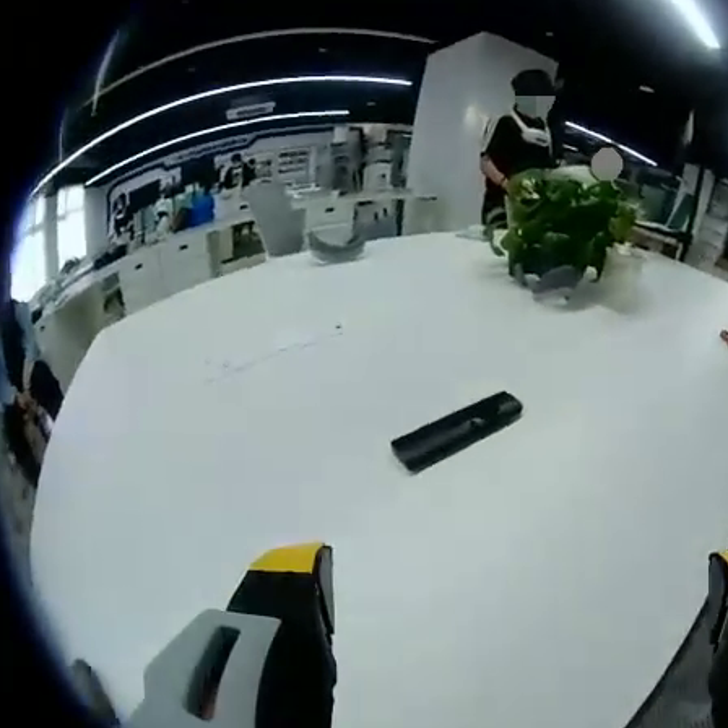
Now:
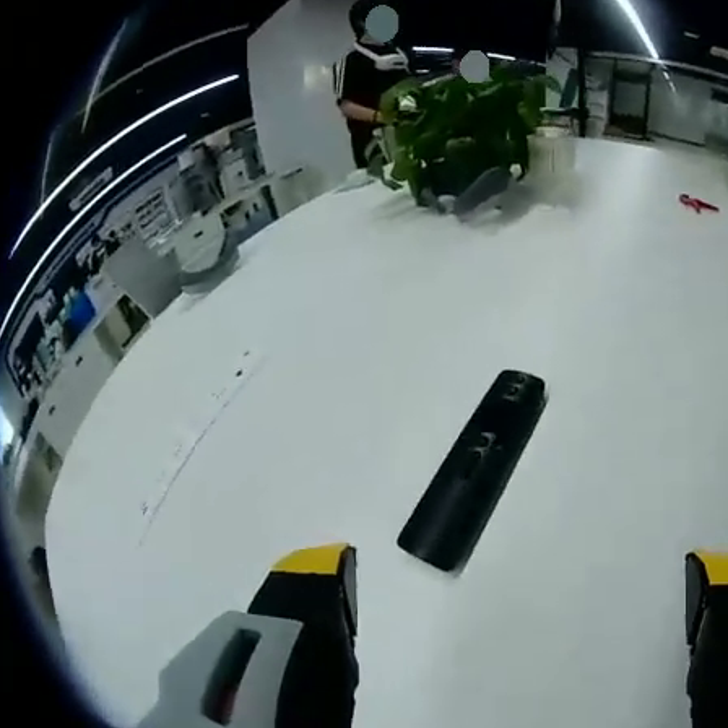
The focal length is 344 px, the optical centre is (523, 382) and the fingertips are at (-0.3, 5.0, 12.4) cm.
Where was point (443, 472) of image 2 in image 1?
[445, 420]
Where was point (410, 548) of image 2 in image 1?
[397, 449]
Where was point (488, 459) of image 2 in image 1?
[469, 426]
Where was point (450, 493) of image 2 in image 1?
[446, 430]
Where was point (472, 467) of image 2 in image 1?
[462, 423]
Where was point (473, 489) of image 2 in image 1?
[458, 436]
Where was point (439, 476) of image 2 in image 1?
[438, 423]
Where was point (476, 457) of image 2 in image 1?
[466, 421]
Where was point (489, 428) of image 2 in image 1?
[480, 415]
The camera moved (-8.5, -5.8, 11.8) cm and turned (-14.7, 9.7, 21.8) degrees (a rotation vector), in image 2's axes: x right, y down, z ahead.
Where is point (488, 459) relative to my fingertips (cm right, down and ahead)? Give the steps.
Match in image 1: (469, 426)
Lens distortion: small
With the camera's turn undone = (469, 426) rotated by (14.7, -9.7, -21.8) degrees = (413, 368)
Disparity in y = 368 - 459 = -91 px
Pixels from centre = 368 - 382 = -14 px
Depth = (focal length * move down - pixels from centre * move ahead) / disparity = (344 * (-5.8) - (-14) * 11.8) / (-91) = (-1995.2 - (-165.2)) / (-91) = -1830 / (-91) = 20.1 cm
Right of the camera = (x - centre x) * depth / focal length = (488 - 523) * 20.1 / 344 = -2.0 cm
Down from the camera = (y - centre y) * depth / focal length = (459 - 382) * 20.1 / 344 = 4.5 cm
Offset = (right, down, depth) - fingertips = (-2.0, 4.5, 20.1) - (-0.3, 5.0, 12.4) = (-1.7, -0.5, 7.7) cm
Between the fingers? no
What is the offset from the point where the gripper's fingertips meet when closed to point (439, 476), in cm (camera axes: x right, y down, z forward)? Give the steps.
Match in image 1: (438, 423)
Lens distortion: small
With the camera's turn undone = (438, 423) rotated by (14.7, -9.7, -21.8) degrees = (381, 378)
Disparity in y = 378 - 476 = -98 px
Pixels from centre = 378 - 382 = -4 px
Depth = (focal length * move down - pixels from centre * move ahead) / disparity = (344 * (-5.8) - (-4) * 11.8) / (-98) = (-1995.2 - (-47.2)) / (-98) = -1948 / (-98) = 19.9 cm
Right of the camera: about -5.1 cm
Down from the camera: about 5.7 cm
Offset = (right, down, depth) - fingertips = (-5.1, 5.7, 19.9) - (-0.3, 5.0, 12.4) = (-4.8, 0.7, 7.5) cm
Between the fingers? no
